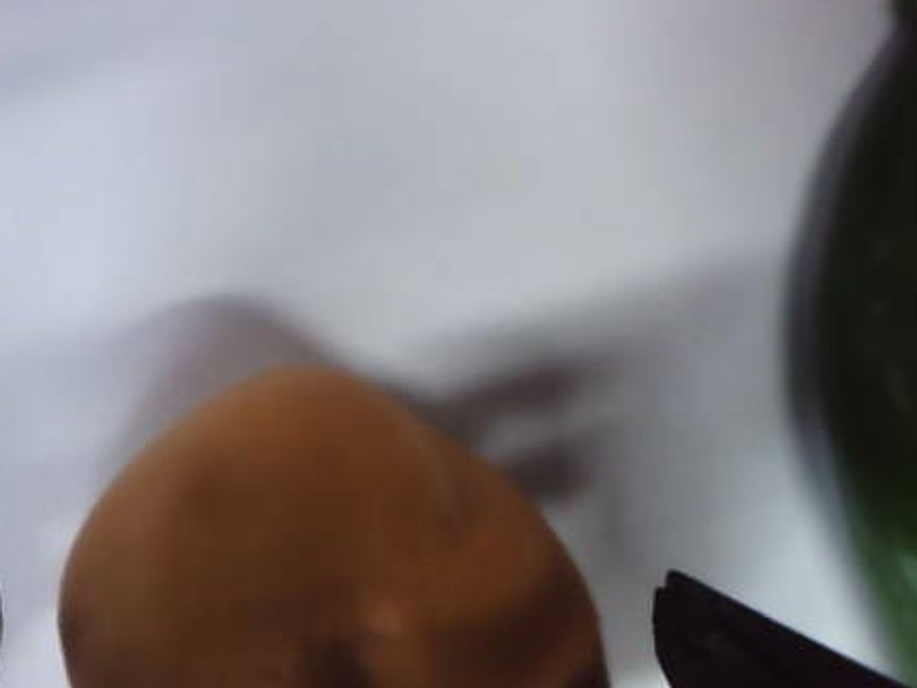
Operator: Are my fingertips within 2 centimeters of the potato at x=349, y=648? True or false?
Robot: False.
